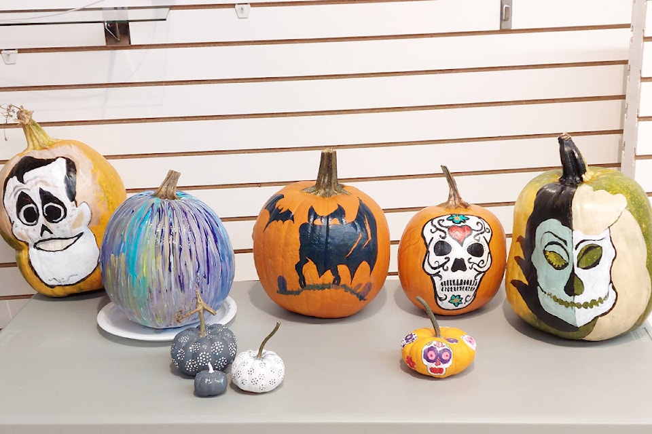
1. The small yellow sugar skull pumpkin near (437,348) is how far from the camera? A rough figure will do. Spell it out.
One hundred fifty centimetres
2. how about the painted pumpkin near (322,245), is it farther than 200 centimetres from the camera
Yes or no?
No
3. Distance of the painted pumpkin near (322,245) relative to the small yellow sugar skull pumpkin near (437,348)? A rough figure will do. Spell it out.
Twenty-eight centimetres
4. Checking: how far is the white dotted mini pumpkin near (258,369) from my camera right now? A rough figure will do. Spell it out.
One hundred forty-eight centimetres
